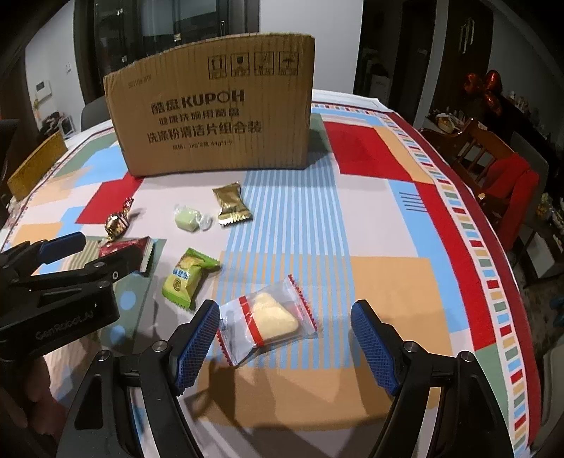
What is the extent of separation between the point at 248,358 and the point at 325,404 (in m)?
0.055

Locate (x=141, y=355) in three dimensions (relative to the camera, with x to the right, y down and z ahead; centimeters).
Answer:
(-5.6, 4.4, 6.3)

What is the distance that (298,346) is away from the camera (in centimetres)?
12.5

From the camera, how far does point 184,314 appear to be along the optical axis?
136 mm

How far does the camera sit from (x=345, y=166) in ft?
0.818

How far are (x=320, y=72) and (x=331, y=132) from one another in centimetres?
111.0

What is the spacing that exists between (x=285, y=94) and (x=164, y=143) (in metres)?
0.142

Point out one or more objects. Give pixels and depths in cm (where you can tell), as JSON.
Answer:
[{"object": "cardboard box", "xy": [215, 113], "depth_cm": 17.7}, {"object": "clear packet", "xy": [270, 319]}]

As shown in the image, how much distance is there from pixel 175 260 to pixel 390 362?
0.164m

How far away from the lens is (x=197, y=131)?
0.193 meters

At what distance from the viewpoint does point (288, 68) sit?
145 millimetres

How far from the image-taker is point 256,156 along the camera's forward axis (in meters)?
0.220

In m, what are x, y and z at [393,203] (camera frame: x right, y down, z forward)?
(0.116, -0.042, 0.211)

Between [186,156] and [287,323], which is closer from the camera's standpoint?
[287,323]

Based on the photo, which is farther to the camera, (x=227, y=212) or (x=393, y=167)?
(x=393, y=167)

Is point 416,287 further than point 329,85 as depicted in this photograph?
No

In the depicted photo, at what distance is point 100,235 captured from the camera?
0.178 m

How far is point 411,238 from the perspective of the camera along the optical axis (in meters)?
0.182
